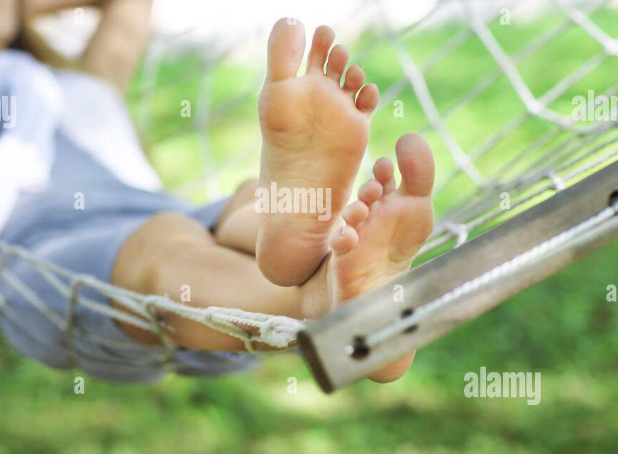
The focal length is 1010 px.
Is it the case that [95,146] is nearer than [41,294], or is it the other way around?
[41,294]

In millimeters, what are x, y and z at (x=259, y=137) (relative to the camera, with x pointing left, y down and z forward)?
(153, -275, 3125)

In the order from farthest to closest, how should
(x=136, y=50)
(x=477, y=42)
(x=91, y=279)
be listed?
(x=477, y=42) > (x=136, y=50) > (x=91, y=279)

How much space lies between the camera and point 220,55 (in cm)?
209

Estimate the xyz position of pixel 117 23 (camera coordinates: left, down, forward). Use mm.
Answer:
(368, -391, 1945)

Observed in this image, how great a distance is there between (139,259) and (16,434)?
2.77 ft

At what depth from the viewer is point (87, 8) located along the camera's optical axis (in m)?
2.07

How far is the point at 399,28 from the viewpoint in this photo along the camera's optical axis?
4698 mm

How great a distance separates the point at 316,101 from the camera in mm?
901

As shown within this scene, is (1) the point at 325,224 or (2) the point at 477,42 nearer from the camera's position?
(1) the point at 325,224

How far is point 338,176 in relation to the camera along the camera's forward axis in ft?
3.08

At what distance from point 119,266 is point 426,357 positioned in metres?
1.07

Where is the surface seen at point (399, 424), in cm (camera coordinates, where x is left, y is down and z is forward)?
(-17, 37, 190)

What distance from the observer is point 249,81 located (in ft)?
13.0

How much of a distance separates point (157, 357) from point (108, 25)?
0.94 meters

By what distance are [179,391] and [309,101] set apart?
123 centimetres

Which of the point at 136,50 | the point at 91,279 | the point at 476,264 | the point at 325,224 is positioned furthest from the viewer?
the point at 136,50

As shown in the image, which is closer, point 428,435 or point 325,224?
point 325,224

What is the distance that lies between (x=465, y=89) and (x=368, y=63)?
63 centimetres

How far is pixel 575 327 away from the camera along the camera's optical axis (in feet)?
7.28

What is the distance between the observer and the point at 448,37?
4537mm

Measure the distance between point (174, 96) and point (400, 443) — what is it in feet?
7.34

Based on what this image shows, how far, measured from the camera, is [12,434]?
186cm
